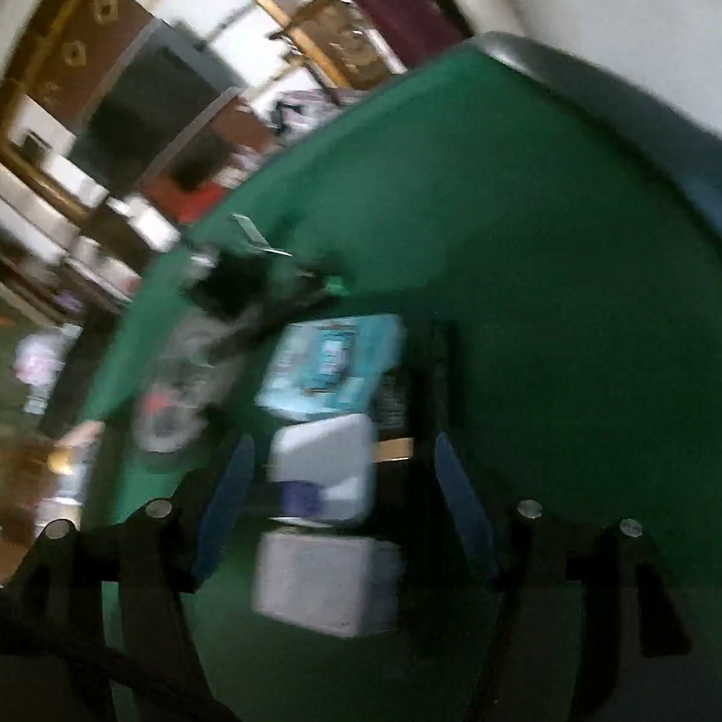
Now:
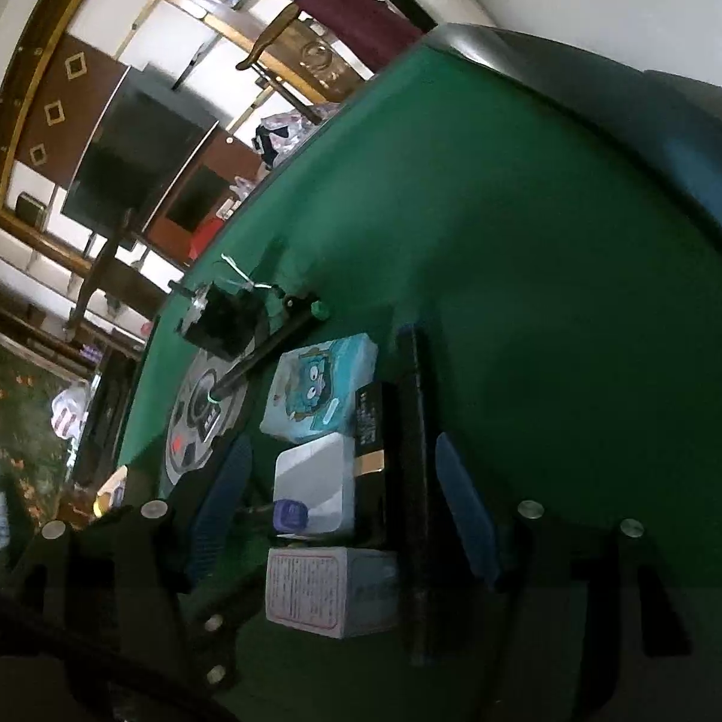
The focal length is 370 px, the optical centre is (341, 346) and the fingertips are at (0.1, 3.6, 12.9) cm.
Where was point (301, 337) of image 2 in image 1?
[312, 310]
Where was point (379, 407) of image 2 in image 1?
[407, 393]
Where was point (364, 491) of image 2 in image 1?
[385, 478]
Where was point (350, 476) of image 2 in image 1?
[369, 462]
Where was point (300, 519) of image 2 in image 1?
[307, 503]
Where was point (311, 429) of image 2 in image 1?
[324, 406]
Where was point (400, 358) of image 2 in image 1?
[431, 345]
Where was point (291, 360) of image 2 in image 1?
[303, 331]
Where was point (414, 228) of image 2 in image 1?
[447, 222]
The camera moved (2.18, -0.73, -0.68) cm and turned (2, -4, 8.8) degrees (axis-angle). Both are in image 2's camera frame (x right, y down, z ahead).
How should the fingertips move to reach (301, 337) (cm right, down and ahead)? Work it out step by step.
Same point in image 1: (312, 310)
Lens distortion: small
Corrected for the turn = (312, 310) rotated by (-2, 4, -8.8) degrees = (334, 326)
Disparity in x = 334 - 301 = 33 px
Pixels from centre = 334 - 341 = -7 px
Depth = (focal length * move right - pixels from centre * move ahead) / disparity = (370 * 2.18 - (-7) * (-0.68)) / 33 = (806.6 - 4.76) / 33 = 801.84 / 33 = 24.3 cm
Right of the camera = (x - centre x) * depth / focal length = (301 - 341) * 24.3 / 370 = -2.6 cm
Down from the camera = (y - centre y) * depth / focal length = (337 - 346) * 24.3 / 370 = -0.6 cm
Offset = (right, down, depth) - fingertips = (-2.6, -0.6, 24.3) - (0.1, 3.6, 12.9) = (-2.7, -4.2, 11.4) cm
Between the fingers? no
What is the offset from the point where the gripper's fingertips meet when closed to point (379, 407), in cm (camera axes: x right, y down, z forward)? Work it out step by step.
Same point in image 1: (407, 393)
Lens distortion: small
Corrected for the turn = (407, 393) rotated by (-2, 4, -8.8) degrees = (442, 394)
Disparity in x = 442 - 379 = 63 px
Pixels from centre = 442 - 341 = 101 px
Depth = (focal length * move right - pixels from centre * move ahead) / disparity = (370 * 2.18 - 101 * (-0.68)) / 63 = (806.6 - (-68.68)) / 63 = 875.28 / 63 = 13.9 cm
Right of the camera = (x - centre x) * depth / focal length = (379 - 341) * 13.9 / 370 = 1.4 cm
Down from the camera = (y - centre y) * depth / focal length = (407 - 346) * 13.9 / 370 = 2.3 cm
Offset = (right, down, depth) - fingertips = (1.4, 2.3, 13.9) - (0.1, 3.6, 12.9) = (1.3, -1.3, 1.0) cm
Between the fingers? maybe
